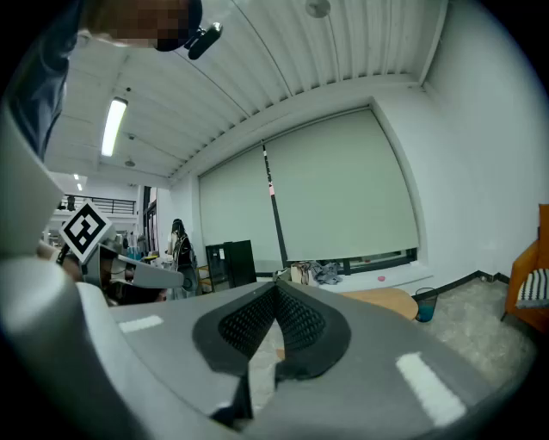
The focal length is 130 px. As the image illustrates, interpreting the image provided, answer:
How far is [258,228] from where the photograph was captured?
6.425 feet

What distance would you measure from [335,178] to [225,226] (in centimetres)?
192.2

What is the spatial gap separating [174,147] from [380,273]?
3.83m

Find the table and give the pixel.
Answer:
[386, 300]

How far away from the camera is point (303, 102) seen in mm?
1359

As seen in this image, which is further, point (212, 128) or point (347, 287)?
point (212, 128)

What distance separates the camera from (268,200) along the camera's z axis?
74.34 inches

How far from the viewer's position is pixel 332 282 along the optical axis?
1.29 m

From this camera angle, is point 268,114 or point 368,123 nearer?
point 368,123

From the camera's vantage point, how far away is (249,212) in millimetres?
2030

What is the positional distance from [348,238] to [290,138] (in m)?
1.60

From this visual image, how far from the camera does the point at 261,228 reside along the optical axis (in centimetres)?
193.7

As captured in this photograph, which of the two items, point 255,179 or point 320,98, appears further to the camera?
point 255,179

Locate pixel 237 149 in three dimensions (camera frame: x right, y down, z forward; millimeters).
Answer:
(-646, -1241, 2069)

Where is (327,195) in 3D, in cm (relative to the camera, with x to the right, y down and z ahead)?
(65.1, -29.5, 151.4)

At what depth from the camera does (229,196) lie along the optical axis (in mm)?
2249

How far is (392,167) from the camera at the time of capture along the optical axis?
1.12 meters

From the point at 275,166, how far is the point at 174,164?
251.7cm
